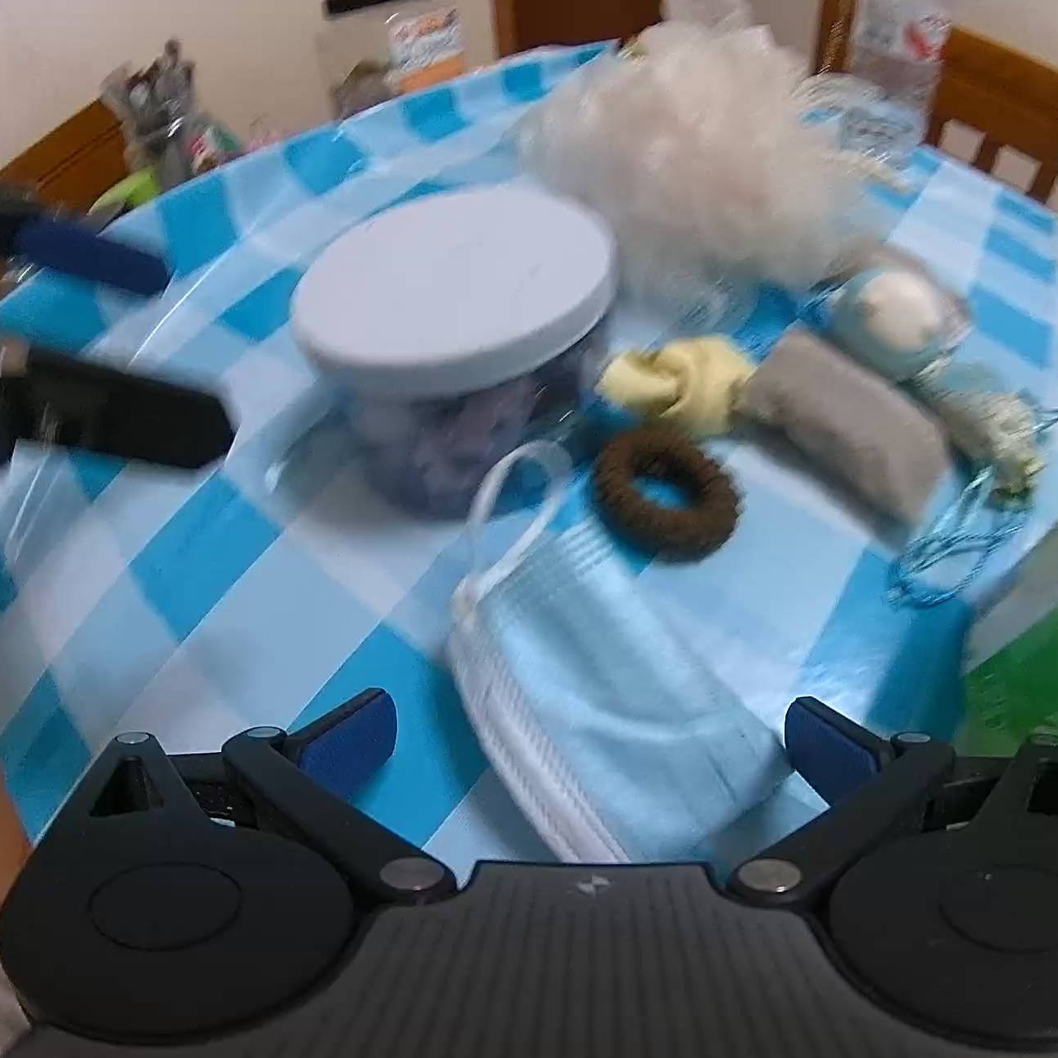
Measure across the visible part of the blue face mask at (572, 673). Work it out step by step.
True size ≈ 4.8 cm
Edge pixels: (481, 742), (654, 613)
Size in the image = √((654 - 481)² + (742 - 613)²) = 216 px
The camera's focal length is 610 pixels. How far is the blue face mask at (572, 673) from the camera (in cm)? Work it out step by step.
Depth = focal length · true size / size in the image = 610 · 4.8 / 216 = 13.6 cm
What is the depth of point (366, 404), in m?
0.155
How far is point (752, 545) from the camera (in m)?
0.192
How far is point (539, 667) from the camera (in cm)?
13.5
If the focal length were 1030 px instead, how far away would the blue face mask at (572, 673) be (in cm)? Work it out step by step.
Depth = focal length · true size / size in the image = 1030 · 4.8 / 216 = 22.9 cm
